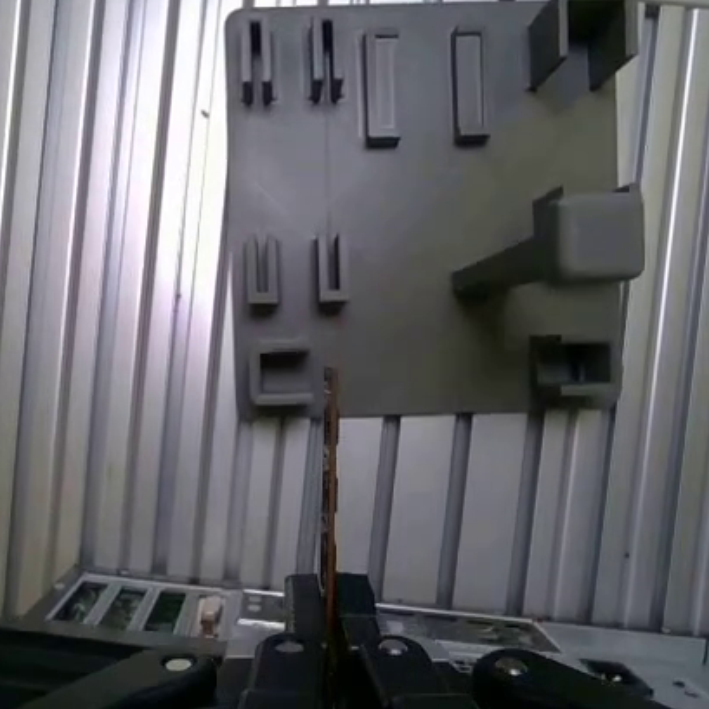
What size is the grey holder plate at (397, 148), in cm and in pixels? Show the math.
Real span ≈ 21.4 cm
Edges: (428, 6), (438, 413)
Span in the image = √((438 - 428)² + (413 - 6)²) = 407 px
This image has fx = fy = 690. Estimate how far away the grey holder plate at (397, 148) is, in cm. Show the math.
Distance from the camera = focal length × real span / span in the image = 690 × 21.4 / 407 = 36.3 cm
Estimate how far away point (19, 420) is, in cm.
37.1
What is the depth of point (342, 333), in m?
0.36
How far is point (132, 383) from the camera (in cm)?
37.1
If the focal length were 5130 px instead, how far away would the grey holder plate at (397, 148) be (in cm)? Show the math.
Distance from the camera = focal length × real span / span in the image = 5130 × 21.4 / 407 = 269.7 cm
